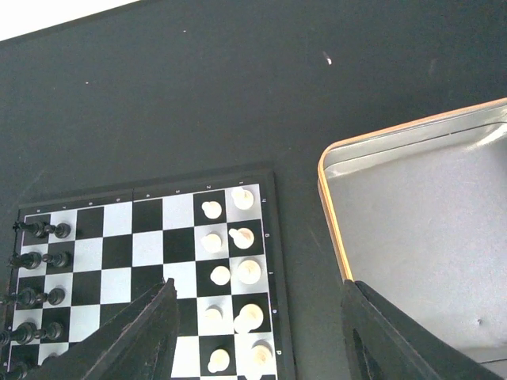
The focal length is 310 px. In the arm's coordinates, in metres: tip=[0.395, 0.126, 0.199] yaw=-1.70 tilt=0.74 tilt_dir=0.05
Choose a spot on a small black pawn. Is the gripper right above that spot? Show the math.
Small black pawn: at (28, 260)
Where the gripper would land: (293, 285)
Offset right in the picture: about -0.256 m
Offset up in the picture: about 0.022 m
Picture right, in the arm's axes = (cos(yaw), sin(yaw)) = (cos(-1.70), sin(-1.70)) = (-0.129, -0.992)
Picture up, in the arm's axes = (-sin(yaw), cos(yaw)) = (0.992, -0.129)
Move = offset right * picture right + offset up * picture up = -0.256 * (-0.129, -0.992) + 0.022 * (0.992, -0.129) = (0.055, 0.251) m
New position = tip + move = (0.395, 0.126) + (0.055, 0.251) = (0.450, 0.377) m
Length of the move = sqrt(0.055^2 + 0.251^2) = 0.257 m
Lined up (within 0.02 m)? 0.257 >= 0.02, so no
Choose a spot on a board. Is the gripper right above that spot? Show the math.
Board: at (135, 237)
Where the gripper would land: (293, 285)
Offset right in the picture: about -0.149 m
Offset up in the picture: about 0.044 m
Picture right, in the arm's axes = (cos(yaw), sin(yaw)) = (cos(-1.70), sin(-1.70)) = (-0.129, -0.992)
Picture up, in the arm's axes = (-sin(yaw), cos(yaw)) = (0.992, -0.129)
Move = offset right * picture right + offset up * picture up = -0.149 * (-0.129, -0.992) + 0.044 * (0.992, -0.129) = (0.063, 0.142) m
New position = tip + move = (0.395, 0.126) + (0.063, 0.142) = (0.458, 0.268) m
Length of the move = sqrt(0.063^2 + 0.142^2) = 0.155 m
Lined up (within 0.02 m)? 0.155 >= 0.02, so no
